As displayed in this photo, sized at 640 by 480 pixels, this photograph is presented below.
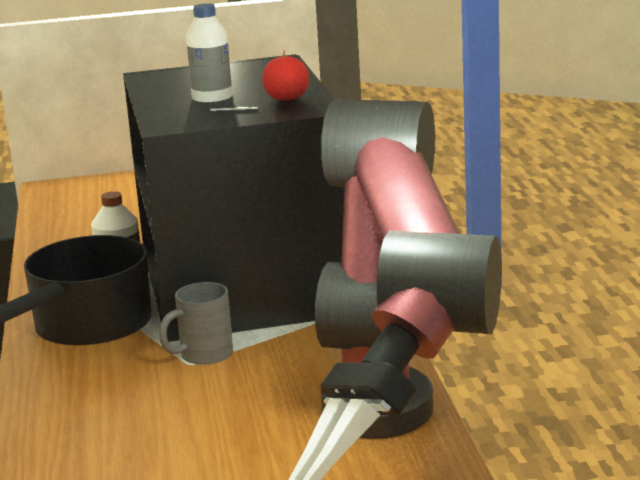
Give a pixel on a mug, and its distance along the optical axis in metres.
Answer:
(200, 324), 1.801 metres

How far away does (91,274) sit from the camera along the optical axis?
2035 millimetres

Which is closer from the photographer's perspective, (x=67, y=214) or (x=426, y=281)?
(x=426, y=281)

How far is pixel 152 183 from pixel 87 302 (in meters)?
0.196

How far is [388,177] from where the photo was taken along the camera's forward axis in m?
1.514

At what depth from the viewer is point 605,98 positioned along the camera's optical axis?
513.0 centimetres

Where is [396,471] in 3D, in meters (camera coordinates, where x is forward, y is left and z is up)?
(1.550, -0.085, -0.258)

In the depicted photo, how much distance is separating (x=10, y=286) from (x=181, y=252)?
385mm

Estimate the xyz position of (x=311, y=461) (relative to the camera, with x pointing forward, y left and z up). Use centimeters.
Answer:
(136.5, 0.8, -21.7)

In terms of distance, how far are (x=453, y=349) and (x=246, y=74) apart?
1.439 metres

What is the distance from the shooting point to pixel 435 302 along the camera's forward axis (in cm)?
138.9

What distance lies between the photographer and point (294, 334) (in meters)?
1.891

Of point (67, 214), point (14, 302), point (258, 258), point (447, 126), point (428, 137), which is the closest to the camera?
point (428, 137)

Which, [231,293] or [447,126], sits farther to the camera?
[447,126]

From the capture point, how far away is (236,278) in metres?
1.879

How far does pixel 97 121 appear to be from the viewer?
253.5 cm

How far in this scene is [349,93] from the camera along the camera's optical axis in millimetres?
3660

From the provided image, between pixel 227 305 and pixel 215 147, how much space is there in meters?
0.207
